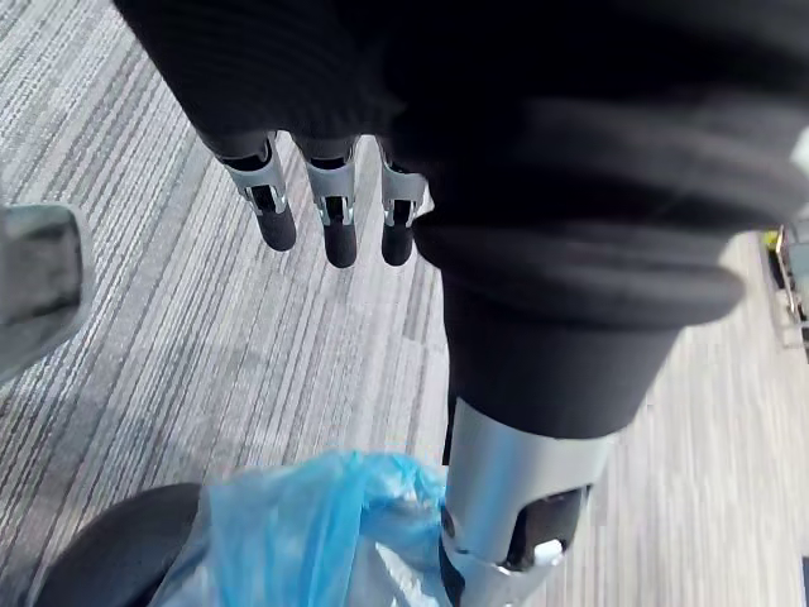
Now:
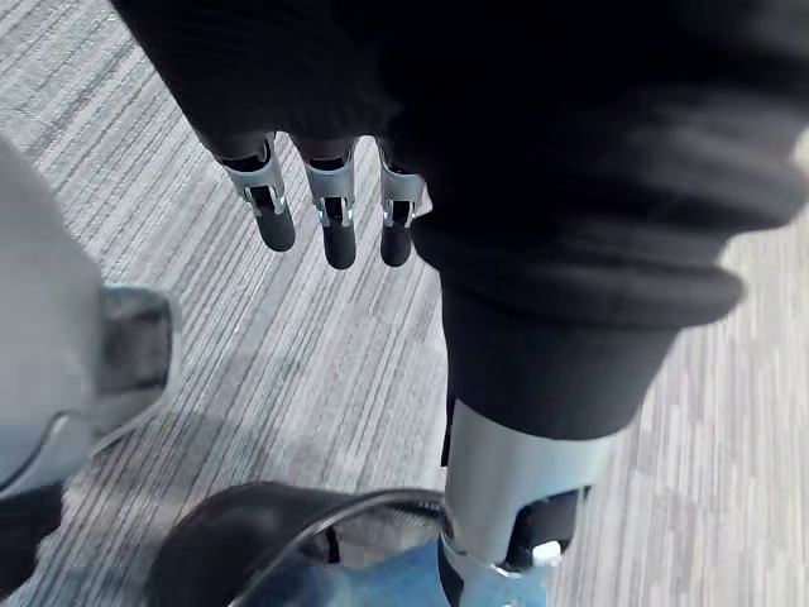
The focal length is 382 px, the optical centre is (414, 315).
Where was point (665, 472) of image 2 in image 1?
hidden
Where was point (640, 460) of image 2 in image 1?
hidden
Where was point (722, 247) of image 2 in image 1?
on the gripper
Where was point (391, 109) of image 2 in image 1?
on the gripper
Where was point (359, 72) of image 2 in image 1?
on the gripper
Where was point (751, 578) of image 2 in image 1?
[654, 505]
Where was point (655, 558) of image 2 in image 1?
hidden
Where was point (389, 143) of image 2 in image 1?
on the gripper
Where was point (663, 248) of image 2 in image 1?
on the gripper
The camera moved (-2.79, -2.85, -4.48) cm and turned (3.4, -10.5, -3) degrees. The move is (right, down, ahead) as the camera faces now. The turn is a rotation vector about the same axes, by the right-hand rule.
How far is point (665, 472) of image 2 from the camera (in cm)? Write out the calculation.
Same point in image 1: hidden, so can't triangulate
Depth by eye ≈ 66.4 cm
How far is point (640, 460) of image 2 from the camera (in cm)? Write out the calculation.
Same point in image 1: hidden, so can't triangulate
Depth by eye ≈ 63.5 cm
